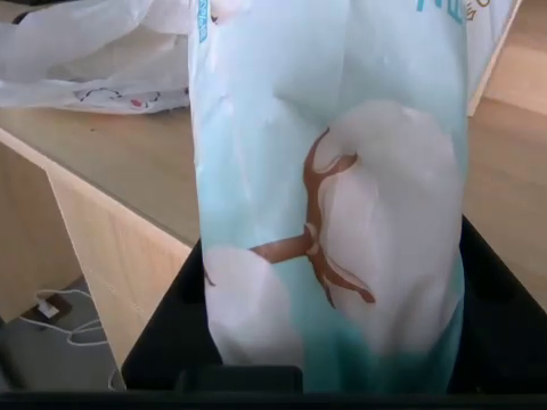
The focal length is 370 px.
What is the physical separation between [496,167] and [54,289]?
140.5 cm

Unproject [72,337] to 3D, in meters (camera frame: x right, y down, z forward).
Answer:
(-0.606, 0.403, 1.184)

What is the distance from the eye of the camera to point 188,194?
1.046 ft

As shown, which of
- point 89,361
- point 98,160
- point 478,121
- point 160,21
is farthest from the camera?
point 89,361

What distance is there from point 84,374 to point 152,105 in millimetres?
991

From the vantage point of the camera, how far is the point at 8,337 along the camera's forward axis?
1191 mm

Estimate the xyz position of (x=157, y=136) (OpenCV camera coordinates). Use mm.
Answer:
(-115, -69, 384)

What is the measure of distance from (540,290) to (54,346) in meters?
1.283

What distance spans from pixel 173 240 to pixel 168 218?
0.075ft

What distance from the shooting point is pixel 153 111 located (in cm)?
39.6

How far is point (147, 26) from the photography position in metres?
0.589

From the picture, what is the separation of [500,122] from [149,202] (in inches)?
17.85

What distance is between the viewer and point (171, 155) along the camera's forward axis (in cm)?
35.9

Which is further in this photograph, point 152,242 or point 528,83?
point 528,83

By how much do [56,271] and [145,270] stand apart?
1.266 meters

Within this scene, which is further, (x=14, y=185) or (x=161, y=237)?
(x=14, y=185)

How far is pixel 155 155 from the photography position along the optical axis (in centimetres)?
35.8

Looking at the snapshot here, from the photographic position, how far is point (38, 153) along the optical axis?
0.367 metres

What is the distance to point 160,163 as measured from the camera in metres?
0.349

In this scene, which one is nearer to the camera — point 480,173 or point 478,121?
point 480,173

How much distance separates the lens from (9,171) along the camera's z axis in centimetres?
114.6

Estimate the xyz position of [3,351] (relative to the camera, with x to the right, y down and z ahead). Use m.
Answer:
(-0.787, 0.430, 1.164)

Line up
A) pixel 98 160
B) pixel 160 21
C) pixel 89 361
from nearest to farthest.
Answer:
1. pixel 98 160
2. pixel 160 21
3. pixel 89 361
